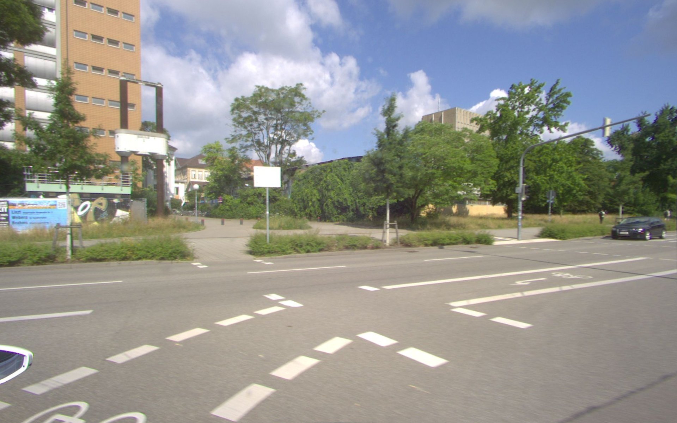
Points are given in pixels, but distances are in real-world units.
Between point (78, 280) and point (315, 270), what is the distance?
586 cm

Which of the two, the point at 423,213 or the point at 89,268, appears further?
the point at 423,213

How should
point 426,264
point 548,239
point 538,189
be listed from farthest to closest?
point 538,189
point 548,239
point 426,264

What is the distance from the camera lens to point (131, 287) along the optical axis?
753 cm

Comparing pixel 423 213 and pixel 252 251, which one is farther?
pixel 423 213

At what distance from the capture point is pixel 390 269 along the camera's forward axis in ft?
32.8

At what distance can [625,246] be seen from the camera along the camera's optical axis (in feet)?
57.5

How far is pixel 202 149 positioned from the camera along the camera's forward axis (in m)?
49.7

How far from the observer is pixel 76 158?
10828 millimetres

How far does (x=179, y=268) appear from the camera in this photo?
405 inches

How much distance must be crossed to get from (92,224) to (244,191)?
2664 centimetres

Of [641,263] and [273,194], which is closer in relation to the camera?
[641,263]

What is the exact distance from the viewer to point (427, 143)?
24.3m

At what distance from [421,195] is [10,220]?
2960 cm

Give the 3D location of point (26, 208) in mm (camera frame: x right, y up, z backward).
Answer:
(-16048, 463, -17778)

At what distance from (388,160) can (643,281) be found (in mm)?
9968

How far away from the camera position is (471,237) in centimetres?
1761

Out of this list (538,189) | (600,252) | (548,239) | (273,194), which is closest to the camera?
(600,252)

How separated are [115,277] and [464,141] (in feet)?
74.5

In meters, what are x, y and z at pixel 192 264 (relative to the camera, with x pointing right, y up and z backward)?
(-4.71, -1.45, -11.14)

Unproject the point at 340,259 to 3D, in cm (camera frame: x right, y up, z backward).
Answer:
(6, -144, -1251)

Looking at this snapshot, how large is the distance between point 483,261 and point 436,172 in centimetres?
1172

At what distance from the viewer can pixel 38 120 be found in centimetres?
1055
